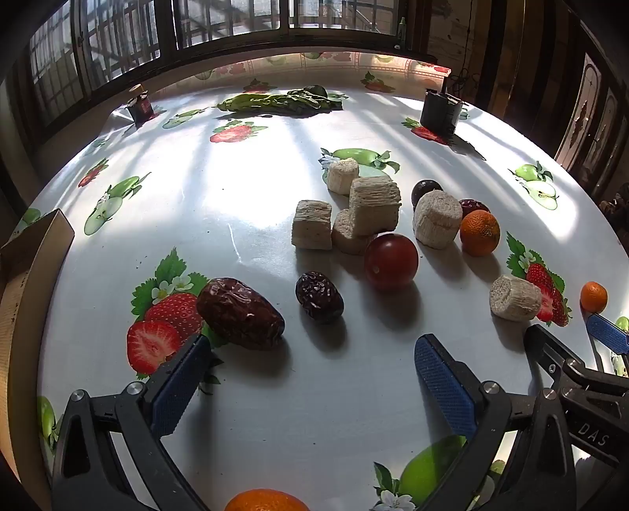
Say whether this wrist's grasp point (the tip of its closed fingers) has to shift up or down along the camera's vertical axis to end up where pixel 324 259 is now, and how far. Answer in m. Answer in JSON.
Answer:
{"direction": "up", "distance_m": 0.038}

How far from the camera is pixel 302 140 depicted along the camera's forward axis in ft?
0.78

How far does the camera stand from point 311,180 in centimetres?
19.0

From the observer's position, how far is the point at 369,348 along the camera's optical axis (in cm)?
11.1

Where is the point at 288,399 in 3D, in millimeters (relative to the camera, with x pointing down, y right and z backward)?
(60, -11, -97)

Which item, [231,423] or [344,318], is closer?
[231,423]

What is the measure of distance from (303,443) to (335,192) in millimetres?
163

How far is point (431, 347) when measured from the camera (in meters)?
0.09

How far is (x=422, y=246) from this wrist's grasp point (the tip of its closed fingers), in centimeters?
8.9

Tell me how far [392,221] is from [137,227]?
19.4cm

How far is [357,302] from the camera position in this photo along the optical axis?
0.13 meters

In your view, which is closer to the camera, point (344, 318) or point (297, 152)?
point (344, 318)

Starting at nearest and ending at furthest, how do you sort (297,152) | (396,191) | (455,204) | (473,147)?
(396,191) < (455,204) < (297,152) < (473,147)

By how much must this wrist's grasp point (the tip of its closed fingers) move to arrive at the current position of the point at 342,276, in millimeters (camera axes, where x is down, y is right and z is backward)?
(-28, 17, -5)

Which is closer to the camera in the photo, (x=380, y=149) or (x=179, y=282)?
(x=179, y=282)

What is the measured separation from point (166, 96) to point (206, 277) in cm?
60.4

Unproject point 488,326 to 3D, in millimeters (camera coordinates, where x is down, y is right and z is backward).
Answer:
(37, 105, -113)

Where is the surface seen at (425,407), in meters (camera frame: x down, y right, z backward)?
(0.068, 0.053, -0.091)

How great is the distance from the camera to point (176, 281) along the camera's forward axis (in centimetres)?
13.3

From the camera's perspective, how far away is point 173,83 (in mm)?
409

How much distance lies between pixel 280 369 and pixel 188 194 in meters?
0.17

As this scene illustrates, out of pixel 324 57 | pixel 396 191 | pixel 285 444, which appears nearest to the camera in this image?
pixel 285 444

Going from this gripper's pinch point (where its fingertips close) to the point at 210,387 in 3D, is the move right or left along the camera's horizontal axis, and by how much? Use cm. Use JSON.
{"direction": "left", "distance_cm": 4.9}

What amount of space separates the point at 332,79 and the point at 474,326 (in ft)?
1.78

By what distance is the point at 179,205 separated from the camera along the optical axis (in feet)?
0.58

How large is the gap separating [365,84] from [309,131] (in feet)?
1.06

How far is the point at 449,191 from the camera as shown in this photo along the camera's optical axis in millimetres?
189
